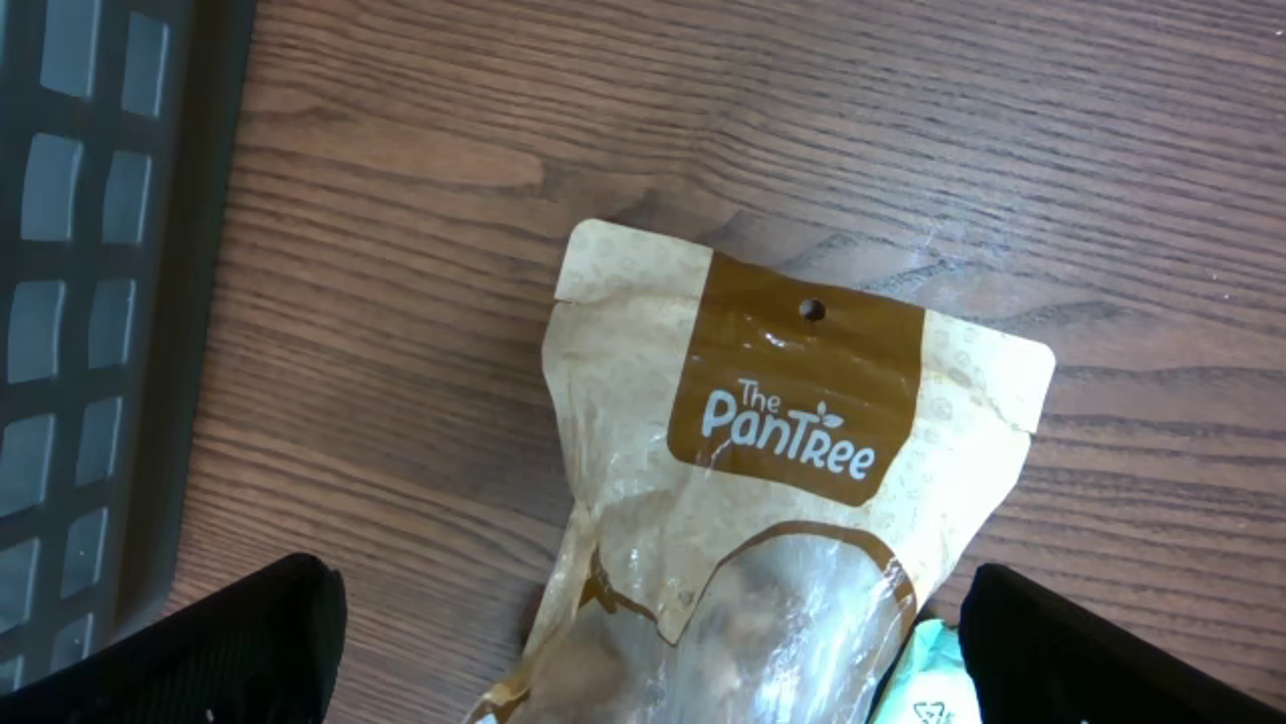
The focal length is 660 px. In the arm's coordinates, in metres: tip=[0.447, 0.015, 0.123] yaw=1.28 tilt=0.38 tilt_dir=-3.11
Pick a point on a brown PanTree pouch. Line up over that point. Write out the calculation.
Brown PanTree pouch: at (796, 419)
Going straight down, the gripper lands at: (681, 457)
Error right in the image ≈ 0.031 m
Error up in the image ≈ 0.010 m
Image right, in the arm's axes = (cos(yaw), sin(yaw)) = (cos(1.28), sin(1.28)) = (0.287, 0.958)
Image up, in the arm's axes = (-sin(yaw), cos(yaw)) = (-0.958, 0.287)
Move = error right × image right + error up × image up = 0.031 × (0.287, 0.958) + 0.010 × (-0.958, 0.287) = (-0.001, 0.033) m
New position = tip + move = (0.447, 0.015) + (-0.001, 0.033) = (0.446, 0.048) m
Length of the move = √((-0.001)² + 0.033²) = 0.033 m
Lined up before moving (within 0.02 m)? 0.033 ≥ 0.02, so no
